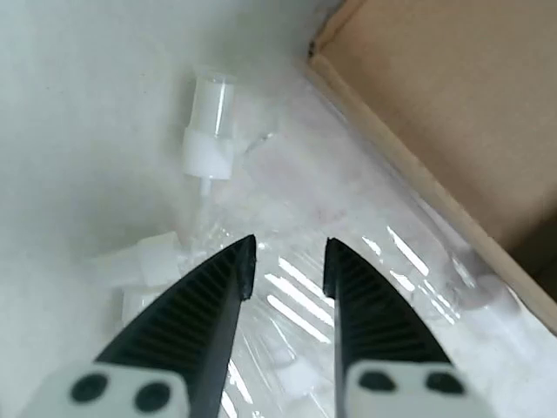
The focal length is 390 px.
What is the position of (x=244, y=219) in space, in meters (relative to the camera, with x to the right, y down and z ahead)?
(-0.021, 0.005, 0.187)

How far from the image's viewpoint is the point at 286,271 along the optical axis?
0.19 metres

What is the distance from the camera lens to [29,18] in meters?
0.17

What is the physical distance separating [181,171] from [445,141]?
0.406 ft

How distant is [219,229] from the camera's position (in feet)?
0.62

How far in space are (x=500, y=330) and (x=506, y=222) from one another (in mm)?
57

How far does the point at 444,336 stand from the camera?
0.666 feet

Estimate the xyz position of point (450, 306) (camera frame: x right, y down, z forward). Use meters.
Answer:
(0.082, 0.049, 0.199)

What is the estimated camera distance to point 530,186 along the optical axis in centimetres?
18.8

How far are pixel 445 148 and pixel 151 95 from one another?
13.6 cm

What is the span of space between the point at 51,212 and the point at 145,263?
50 mm

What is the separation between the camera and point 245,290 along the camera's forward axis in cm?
12.8

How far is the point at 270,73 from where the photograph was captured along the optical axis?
0.571 ft

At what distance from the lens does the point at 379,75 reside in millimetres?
177

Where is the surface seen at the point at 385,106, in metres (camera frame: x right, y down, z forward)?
(0.044, -0.047, 0.180)

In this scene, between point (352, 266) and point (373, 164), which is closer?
point (352, 266)

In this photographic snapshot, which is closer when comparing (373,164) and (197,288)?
(197,288)

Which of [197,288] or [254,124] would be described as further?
[254,124]

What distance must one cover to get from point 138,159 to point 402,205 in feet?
0.41

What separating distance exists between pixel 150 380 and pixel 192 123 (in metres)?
0.12

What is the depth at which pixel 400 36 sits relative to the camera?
174 millimetres
